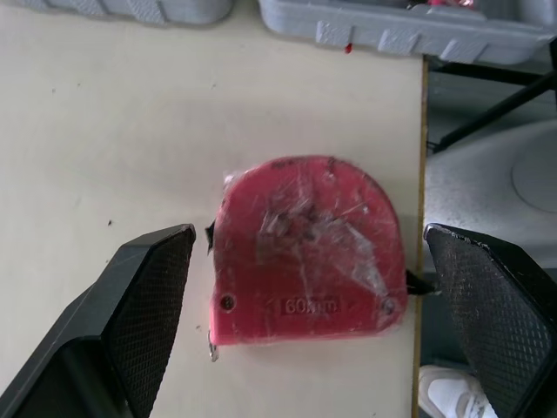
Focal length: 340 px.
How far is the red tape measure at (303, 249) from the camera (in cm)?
9.7
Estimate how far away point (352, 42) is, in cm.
13.6
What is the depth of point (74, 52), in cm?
14.3
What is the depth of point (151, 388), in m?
0.07
